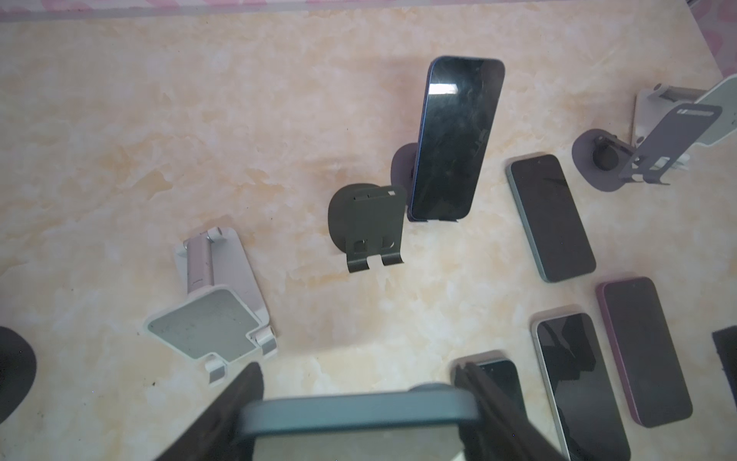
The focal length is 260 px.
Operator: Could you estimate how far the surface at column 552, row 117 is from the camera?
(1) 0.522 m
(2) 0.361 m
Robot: (2) 0.361 m
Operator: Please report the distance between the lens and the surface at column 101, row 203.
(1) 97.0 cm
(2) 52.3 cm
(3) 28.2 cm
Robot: (3) 28.2 cm
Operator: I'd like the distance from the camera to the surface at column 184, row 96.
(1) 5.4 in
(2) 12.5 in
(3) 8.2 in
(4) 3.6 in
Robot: (2) 12.5 in
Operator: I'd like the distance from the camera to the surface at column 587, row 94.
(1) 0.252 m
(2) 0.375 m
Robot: (2) 0.375 m
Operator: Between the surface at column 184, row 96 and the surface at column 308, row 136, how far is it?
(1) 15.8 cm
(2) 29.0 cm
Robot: (1) 15.8 cm
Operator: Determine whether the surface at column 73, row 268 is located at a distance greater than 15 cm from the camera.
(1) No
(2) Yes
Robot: (2) Yes
